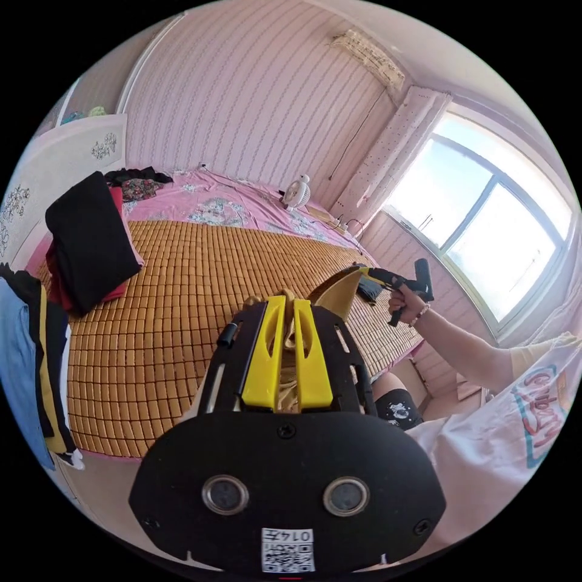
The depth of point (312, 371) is 72 millimeters.
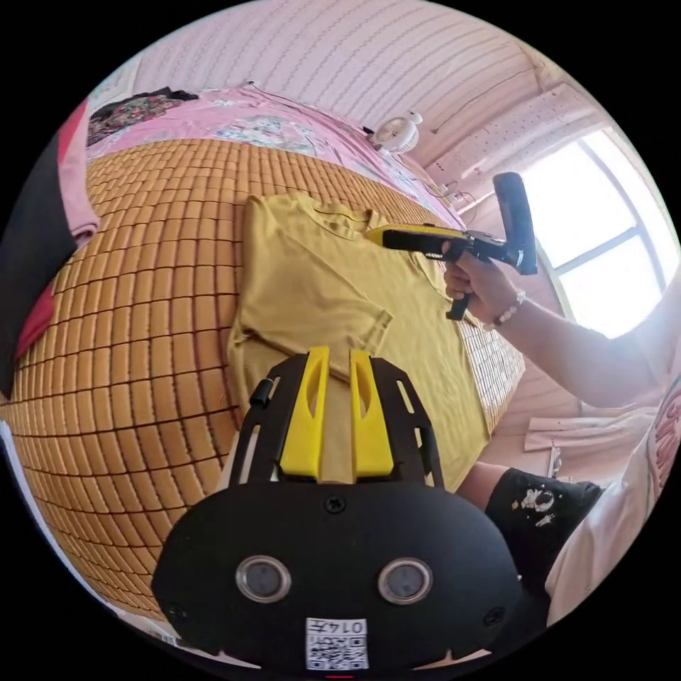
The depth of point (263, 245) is 212 millimeters.
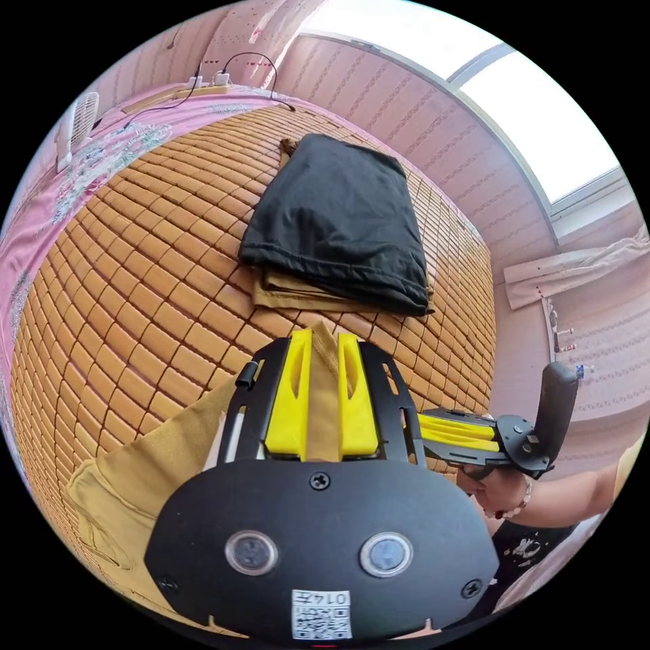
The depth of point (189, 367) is 127 millimeters.
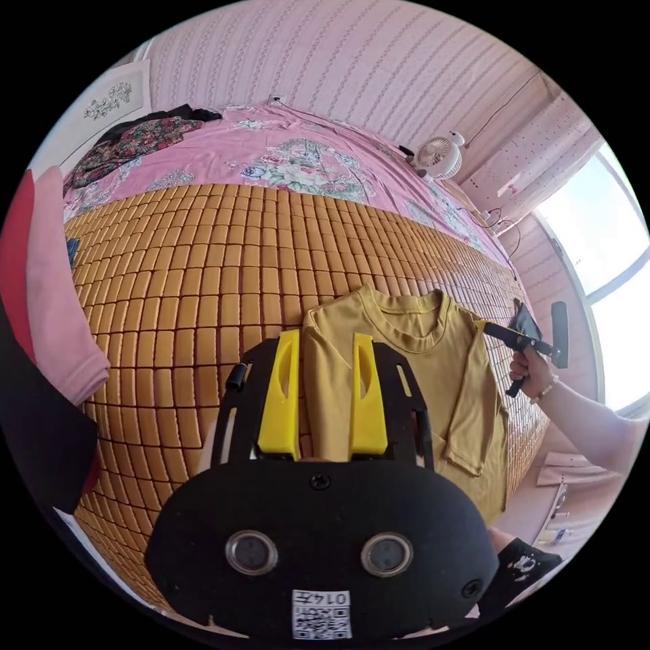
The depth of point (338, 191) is 326 millimeters.
